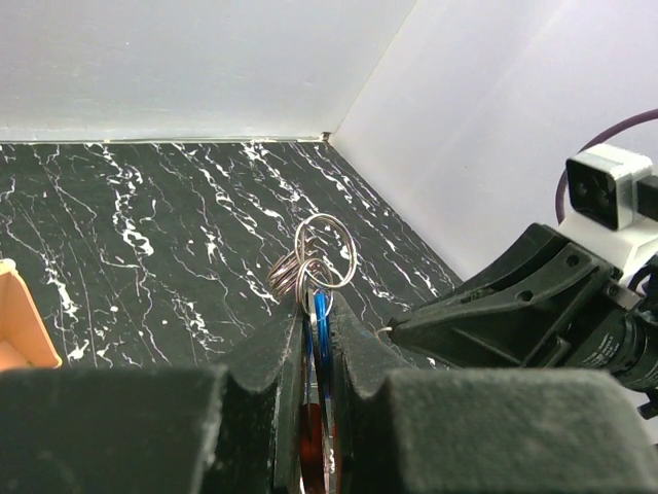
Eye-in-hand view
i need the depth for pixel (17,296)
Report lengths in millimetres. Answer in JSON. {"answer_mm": 282}
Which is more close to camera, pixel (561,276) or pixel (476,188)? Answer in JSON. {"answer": "pixel (561,276)"}
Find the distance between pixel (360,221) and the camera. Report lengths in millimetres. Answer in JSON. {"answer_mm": 744}
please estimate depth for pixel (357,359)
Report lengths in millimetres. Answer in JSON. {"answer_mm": 82}
